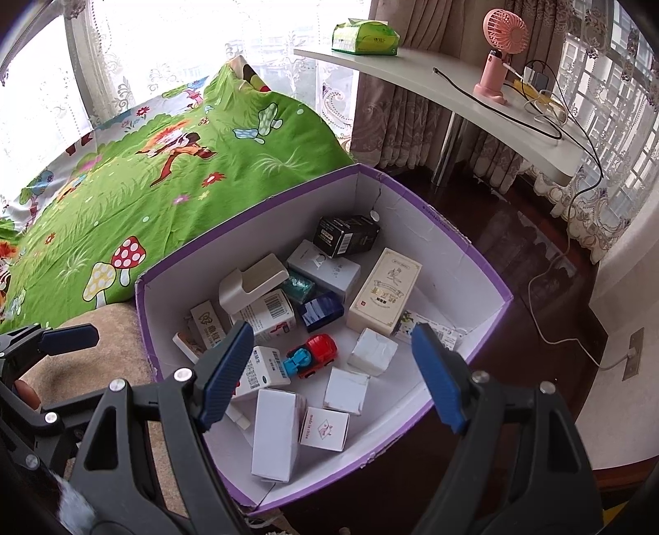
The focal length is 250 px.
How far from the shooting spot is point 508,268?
106.7 cm

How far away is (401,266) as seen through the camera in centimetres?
29.0

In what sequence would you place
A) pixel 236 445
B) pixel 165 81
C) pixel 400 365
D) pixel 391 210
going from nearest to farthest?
1. pixel 236 445
2. pixel 400 365
3. pixel 391 210
4. pixel 165 81

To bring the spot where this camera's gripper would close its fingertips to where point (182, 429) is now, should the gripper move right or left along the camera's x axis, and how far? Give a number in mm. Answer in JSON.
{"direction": "left", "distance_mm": 42}

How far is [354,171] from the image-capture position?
305 millimetres

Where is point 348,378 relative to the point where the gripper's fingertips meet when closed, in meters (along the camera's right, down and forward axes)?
(0.014, 0.087, 0.104)

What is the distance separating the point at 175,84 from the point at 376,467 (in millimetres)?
1361

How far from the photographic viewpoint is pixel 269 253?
0.318 m

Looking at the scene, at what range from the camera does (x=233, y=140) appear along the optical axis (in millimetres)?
333

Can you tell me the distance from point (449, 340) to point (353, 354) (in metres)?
0.117

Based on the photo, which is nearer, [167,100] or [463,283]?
[463,283]

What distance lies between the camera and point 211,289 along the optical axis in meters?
0.291

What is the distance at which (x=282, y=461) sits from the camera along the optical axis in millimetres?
158

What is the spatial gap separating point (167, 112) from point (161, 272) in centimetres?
53.2

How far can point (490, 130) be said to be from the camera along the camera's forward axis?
254 mm

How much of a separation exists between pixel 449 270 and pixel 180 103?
71.9 cm

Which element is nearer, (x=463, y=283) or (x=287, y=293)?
(x=463, y=283)

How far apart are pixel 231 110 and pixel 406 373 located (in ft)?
1.737

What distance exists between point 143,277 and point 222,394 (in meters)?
0.203

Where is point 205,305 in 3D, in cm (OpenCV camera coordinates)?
(-16.3, 6.3, 29.1)

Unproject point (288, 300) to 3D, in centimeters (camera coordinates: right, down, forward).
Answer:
(-5.3, 5.4, 29.9)

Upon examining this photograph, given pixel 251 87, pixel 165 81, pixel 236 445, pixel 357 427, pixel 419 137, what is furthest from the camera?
pixel 419 137

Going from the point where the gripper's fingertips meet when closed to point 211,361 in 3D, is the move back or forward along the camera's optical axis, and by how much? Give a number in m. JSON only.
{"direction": "back", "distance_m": 0.049}

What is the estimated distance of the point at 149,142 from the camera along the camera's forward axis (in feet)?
1.346

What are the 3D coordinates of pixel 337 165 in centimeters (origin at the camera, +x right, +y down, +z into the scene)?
(0.5, -11.7, 31.5)

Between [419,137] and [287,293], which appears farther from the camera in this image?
[419,137]

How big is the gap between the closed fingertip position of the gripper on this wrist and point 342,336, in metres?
0.174
